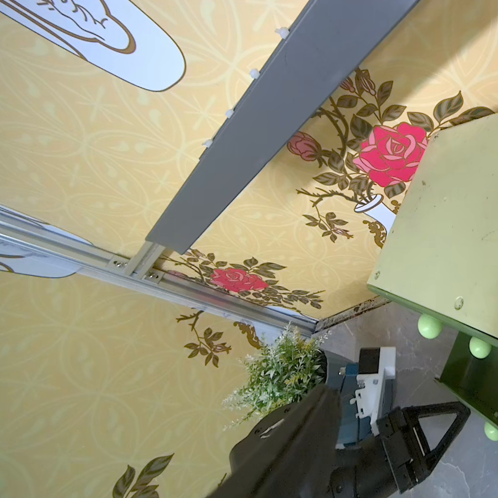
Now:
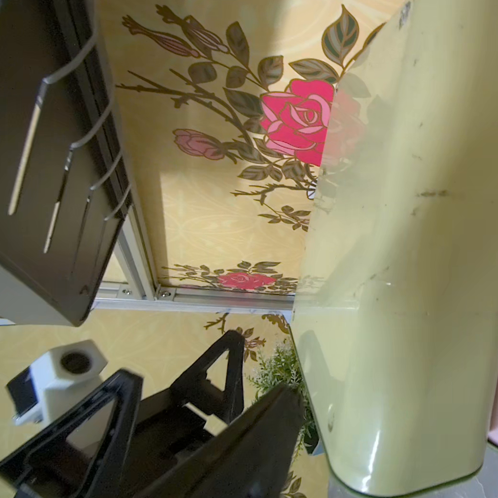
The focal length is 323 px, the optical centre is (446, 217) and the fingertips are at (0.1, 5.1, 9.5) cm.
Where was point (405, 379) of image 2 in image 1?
out of view
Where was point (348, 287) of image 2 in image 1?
[472, 237]
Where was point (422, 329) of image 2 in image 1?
out of view
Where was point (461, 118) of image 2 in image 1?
out of view
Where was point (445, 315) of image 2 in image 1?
out of view
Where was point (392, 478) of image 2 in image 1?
out of view
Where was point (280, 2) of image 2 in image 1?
[424, 78]
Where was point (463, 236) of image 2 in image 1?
out of view
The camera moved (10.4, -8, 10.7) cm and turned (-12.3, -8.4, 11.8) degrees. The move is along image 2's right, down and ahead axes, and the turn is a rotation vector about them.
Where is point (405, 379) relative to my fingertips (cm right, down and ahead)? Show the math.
Same point in image 1: out of view, so can't triangulate
Estimated depth ≈ 12.6 cm
Right of the camera ≈ -1.6 cm
Down from the camera ≈ 5.9 cm
From the fingertips = (right, down, depth) - fingertips = (-1.6, 5.9, 12.6) - (0.1, 5.1, 9.5) = (-1.7, 0.8, 3.1) cm
Between the fingers? no
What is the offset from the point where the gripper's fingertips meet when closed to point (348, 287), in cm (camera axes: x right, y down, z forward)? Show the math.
Same point in image 1: (472, 237)
Lens distortion: small
Corrected for the turn = (472, 237) rotated by (12.3, 8.4, -11.8) degrees = (517, 156)
Shift in x = 517 - 348 = 169 px
Pixels from centre = 517 - 446 = 71 px
Depth = (focal length × move right - pixels from centre × move ahead) / shift = (323 × 10.4 - 71 × 10.7) / 169 = (3359.2 - 759.7) / 169 = 2599.5 / 169 = 15.4 cm
Right of the camera ≈ -4.7 cm
Down from the camera ≈ 3.1 cm
From the fingertips = (right, down, depth) - fingertips = (-4.7, 3.1, 15.4) - (0.1, 5.1, 9.5) = (-4.8, -2.0, 5.9) cm
Between the fingers? no
